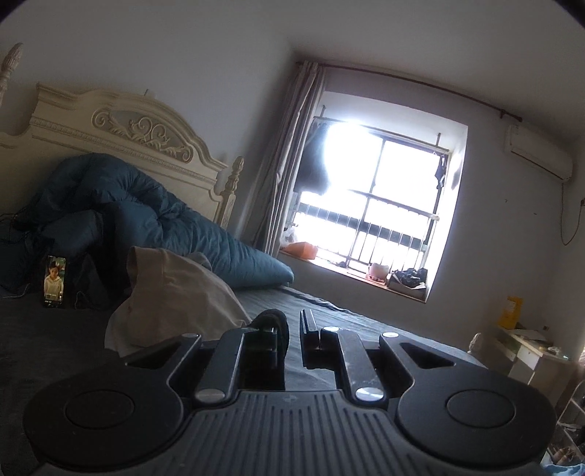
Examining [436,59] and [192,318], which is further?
[436,59]

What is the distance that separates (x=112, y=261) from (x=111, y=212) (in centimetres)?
17.8

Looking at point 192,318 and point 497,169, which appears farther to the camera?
point 497,169

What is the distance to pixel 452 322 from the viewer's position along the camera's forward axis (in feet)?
6.460

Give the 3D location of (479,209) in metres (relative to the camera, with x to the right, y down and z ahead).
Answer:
(1.623, -0.368, 1.917)

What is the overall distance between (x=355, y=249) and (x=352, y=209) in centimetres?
43.0

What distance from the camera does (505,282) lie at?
1789mm

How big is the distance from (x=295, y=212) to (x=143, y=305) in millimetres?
2255

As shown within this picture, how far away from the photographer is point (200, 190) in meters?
1.725

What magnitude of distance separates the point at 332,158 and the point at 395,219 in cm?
93.3

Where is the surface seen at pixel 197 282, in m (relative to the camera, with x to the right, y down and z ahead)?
(-0.255, 0.081, 0.719)

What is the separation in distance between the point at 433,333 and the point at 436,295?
32.3 cm

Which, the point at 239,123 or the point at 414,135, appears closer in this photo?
the point at 239,123

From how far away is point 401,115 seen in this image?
2.300 m

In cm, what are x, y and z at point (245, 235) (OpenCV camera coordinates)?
(-38.7, -15.1, 235.6)

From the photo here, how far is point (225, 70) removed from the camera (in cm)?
159.8

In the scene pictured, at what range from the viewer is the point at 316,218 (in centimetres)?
290.4

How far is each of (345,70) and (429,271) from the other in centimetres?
216.4

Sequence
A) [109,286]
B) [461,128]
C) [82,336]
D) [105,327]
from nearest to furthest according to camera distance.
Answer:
[82,336]
[105,327]
[109,286]
[461,128]

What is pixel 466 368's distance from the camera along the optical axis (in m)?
0.062

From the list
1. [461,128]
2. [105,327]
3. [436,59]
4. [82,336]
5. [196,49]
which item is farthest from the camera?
[461,128]

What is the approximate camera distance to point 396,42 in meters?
1.647

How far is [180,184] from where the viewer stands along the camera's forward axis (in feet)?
5.047
